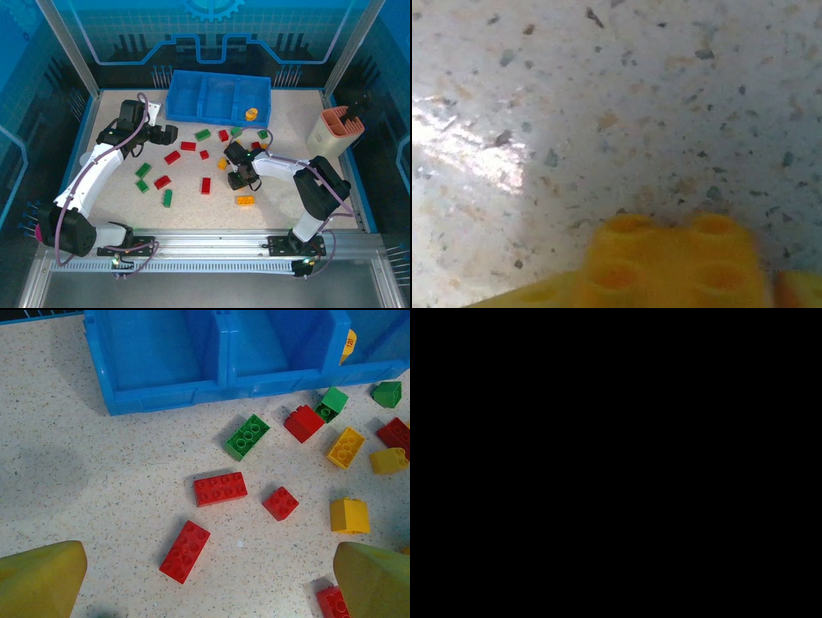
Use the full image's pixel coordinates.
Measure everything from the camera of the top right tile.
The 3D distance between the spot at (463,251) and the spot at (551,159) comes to 2.9 centimeters.
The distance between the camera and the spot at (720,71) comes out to 8.1 centimeters.
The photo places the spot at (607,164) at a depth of 9.0 centimeters.
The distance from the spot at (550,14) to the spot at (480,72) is 1.7 centimeters.
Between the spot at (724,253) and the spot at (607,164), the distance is 2.8 centimeters.
